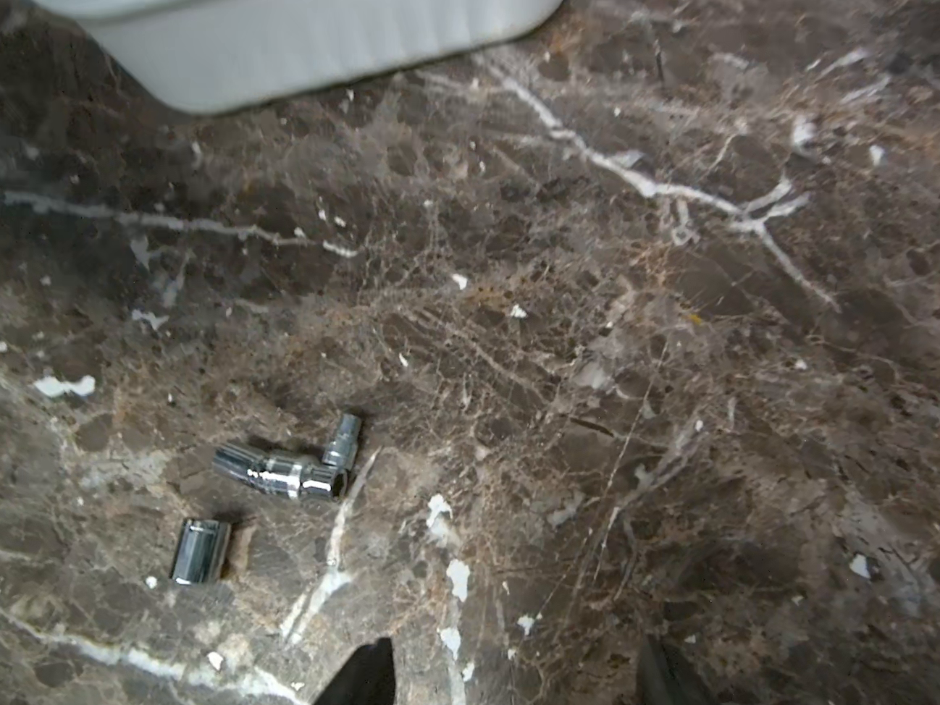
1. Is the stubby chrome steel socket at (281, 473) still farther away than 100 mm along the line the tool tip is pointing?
No
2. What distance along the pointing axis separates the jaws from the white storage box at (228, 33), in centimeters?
17.6 cm
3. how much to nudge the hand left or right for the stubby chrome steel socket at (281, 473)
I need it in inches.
3.3 in to the left
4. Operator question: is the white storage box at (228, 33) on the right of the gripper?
No
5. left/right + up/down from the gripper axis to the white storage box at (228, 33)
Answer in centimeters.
11.8 cm to the left; 11.9 cm up
